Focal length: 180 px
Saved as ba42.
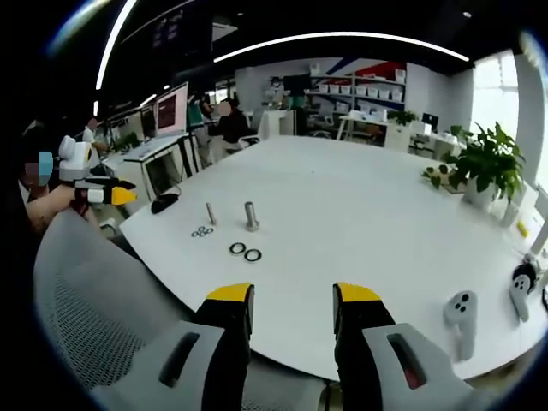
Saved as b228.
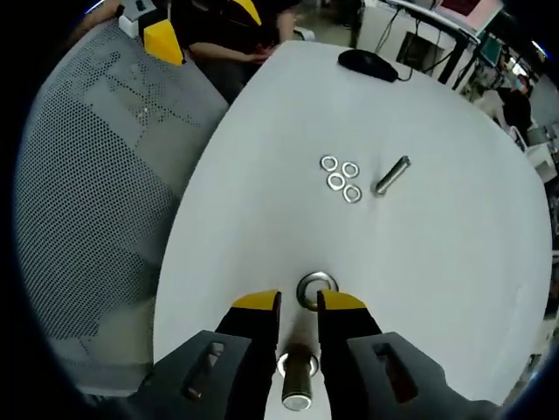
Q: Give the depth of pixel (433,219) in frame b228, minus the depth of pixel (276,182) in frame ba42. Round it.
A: -45 cm
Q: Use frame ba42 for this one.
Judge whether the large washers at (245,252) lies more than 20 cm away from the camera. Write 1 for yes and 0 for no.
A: 1
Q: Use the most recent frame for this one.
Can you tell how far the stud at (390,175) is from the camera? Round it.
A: 14 cm
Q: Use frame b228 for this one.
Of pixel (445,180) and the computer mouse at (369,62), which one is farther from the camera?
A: The computer mouse at (369,62)
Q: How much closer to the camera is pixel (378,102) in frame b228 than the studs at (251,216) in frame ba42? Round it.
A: 17 cm
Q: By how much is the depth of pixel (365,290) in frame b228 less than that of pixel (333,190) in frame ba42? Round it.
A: 41 cm
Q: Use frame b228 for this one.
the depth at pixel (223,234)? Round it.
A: 17 cm
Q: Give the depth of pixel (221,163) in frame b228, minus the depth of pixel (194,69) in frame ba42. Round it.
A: -136 cm
